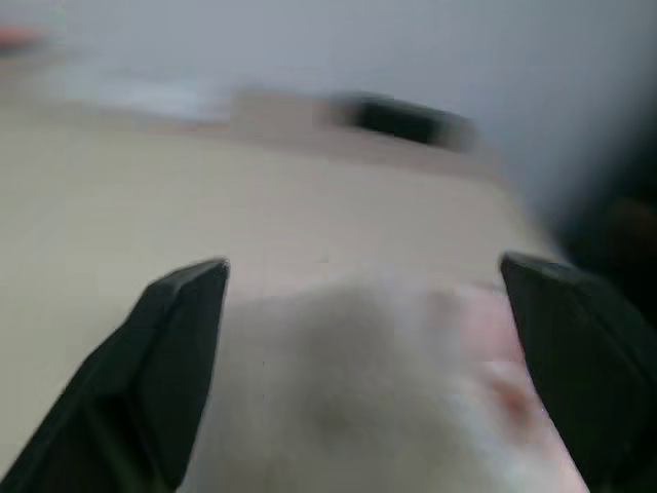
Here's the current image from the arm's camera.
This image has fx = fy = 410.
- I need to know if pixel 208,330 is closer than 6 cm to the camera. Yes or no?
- No.
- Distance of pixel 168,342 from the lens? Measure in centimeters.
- 6.7 cm.
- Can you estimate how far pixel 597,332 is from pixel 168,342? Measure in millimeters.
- 70 mm.
